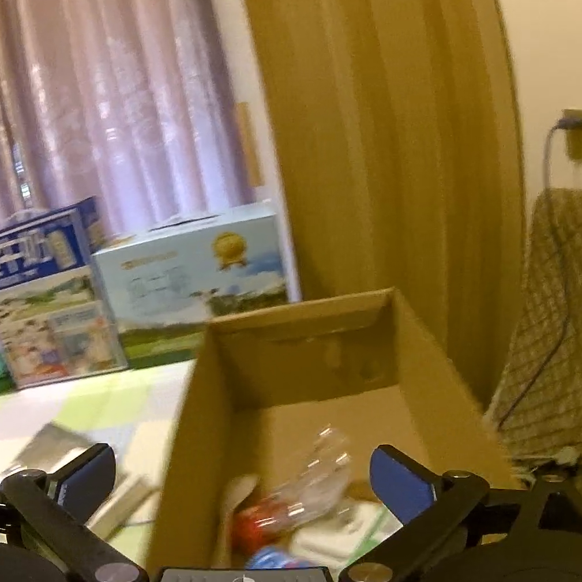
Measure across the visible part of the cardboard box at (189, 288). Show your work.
Actual size: about 26.4 cm
Opposite edges: (114, 311), (282, 260)
Apparent size = sqrt((282 - 114)^2 + (311 - 260)^2) = 176 px
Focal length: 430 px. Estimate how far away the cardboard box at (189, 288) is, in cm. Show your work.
Depth = focal length * actual size / apparent size = 430 * 26.4 / 176 = 64.5 cm
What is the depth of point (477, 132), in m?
0.649
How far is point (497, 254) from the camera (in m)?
0.765
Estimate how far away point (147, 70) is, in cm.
125.5
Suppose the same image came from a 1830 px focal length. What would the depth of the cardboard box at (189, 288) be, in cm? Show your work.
Depth = focal length * actual size / apparent size = 1830 * 26.4 / 176 = 274.5 cm
